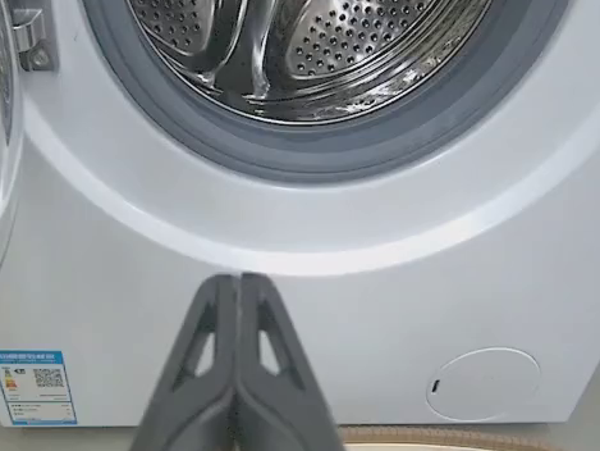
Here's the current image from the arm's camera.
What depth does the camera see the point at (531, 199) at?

0.518 m.

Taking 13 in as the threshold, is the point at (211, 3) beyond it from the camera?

Yes.

